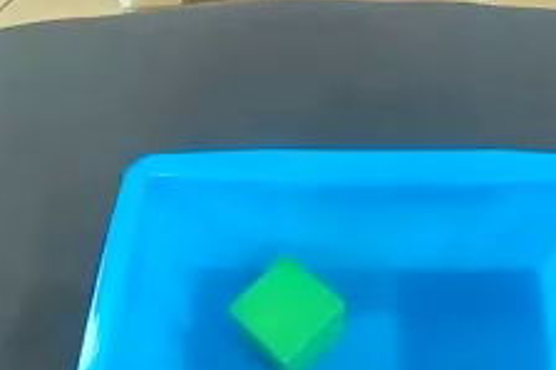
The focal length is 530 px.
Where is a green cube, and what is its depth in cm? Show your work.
Location: (286, 309)
Opposite edges: (260, 347), (323, 283)
Size in the image = sqrt((323 - 260)**2 + (347 - 283)**2) = 90 px
Real size ~ 3.2 cm
Distance = focal length * real size / size in the image = 530 * 3.2 / 90 = 18.8 cm
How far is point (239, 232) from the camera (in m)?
0.192
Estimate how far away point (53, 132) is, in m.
0.281
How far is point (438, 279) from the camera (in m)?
0.208
